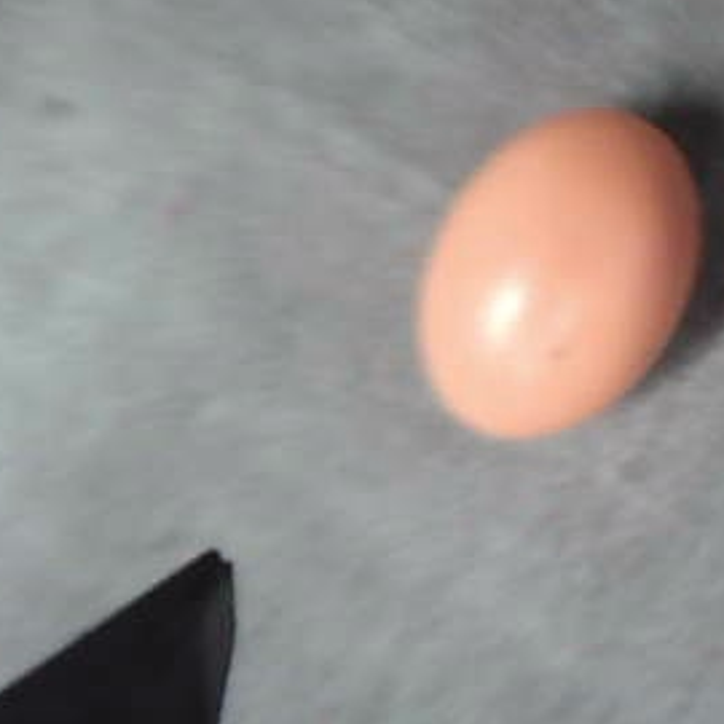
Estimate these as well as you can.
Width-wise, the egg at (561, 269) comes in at 2.3 inches.
